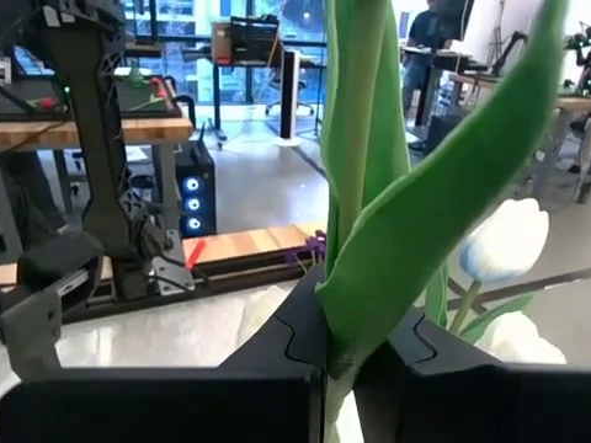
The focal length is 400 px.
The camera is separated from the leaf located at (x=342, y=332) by 74 mm.
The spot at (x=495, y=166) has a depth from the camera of 55 mm.
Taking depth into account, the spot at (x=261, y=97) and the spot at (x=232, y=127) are 541 mm apart.
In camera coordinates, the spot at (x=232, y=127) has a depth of 4247 mm.
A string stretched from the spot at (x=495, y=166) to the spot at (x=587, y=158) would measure 3735 mm.
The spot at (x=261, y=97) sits 4479 mm from the camera.
